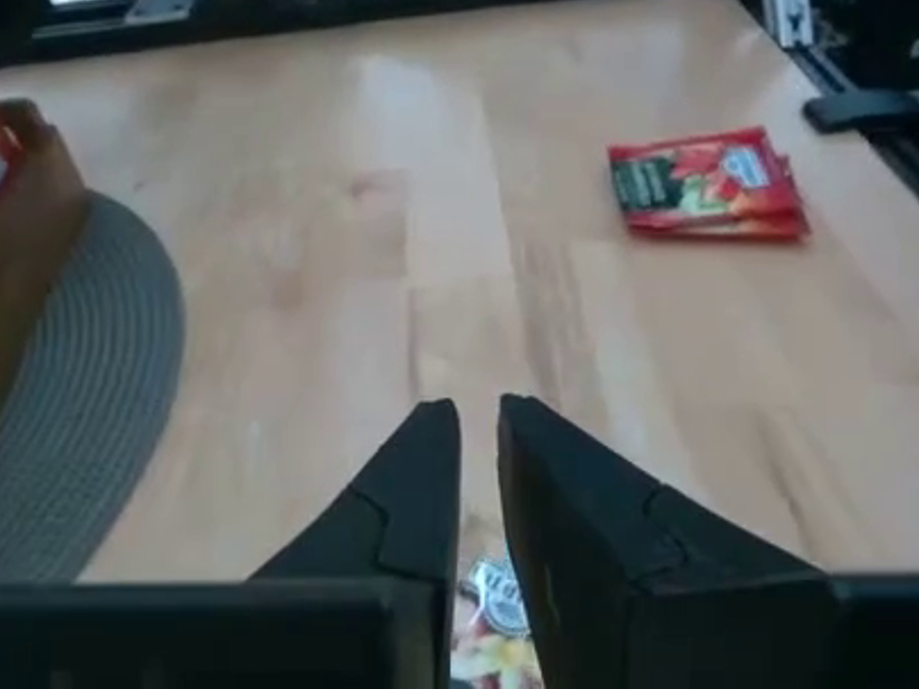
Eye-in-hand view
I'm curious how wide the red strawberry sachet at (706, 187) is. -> The red strawberry sachet at (706, 187): about 7.5cm.
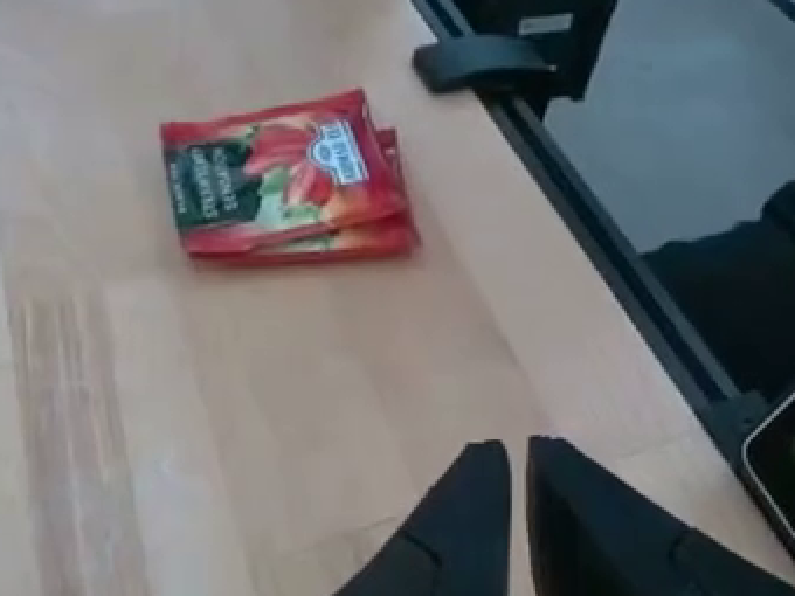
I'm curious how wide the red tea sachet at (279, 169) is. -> The red tea sachet at (279, 169): about 7.2cm.
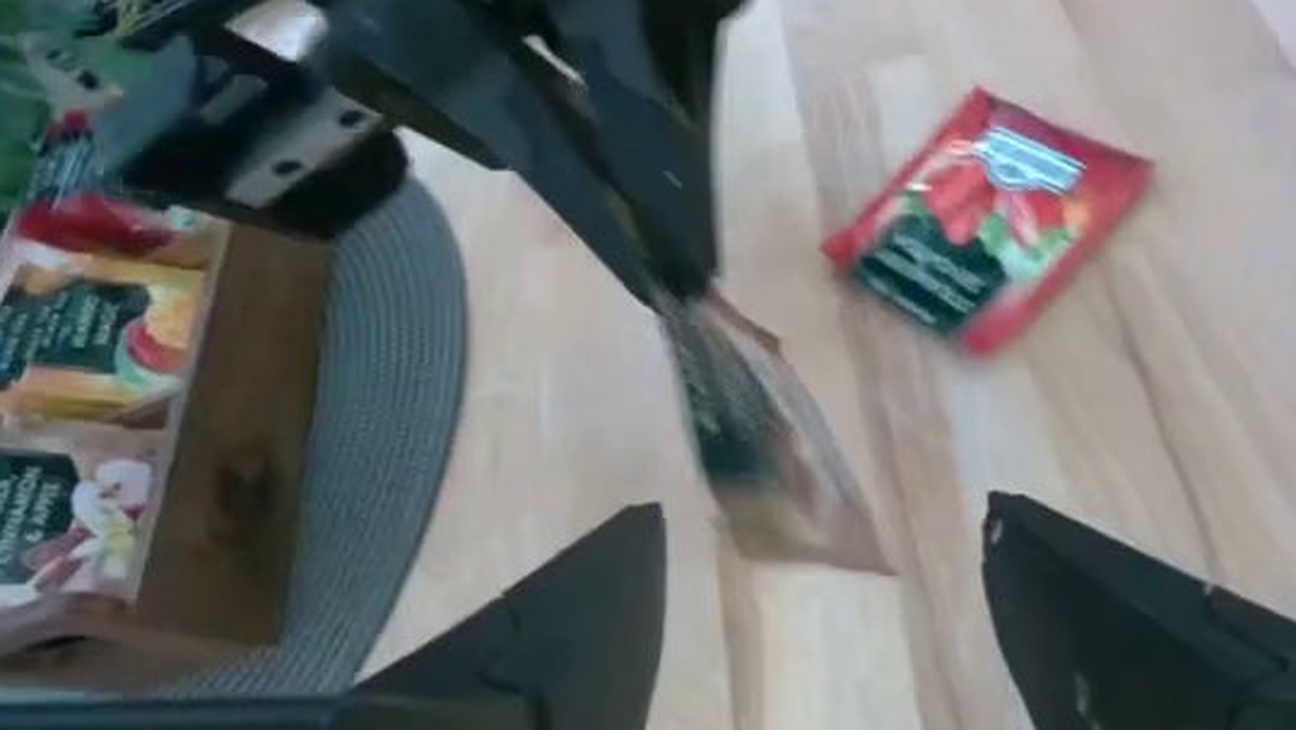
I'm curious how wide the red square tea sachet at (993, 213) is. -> The red square tea sachet at (993, 213): about 7.4cm.
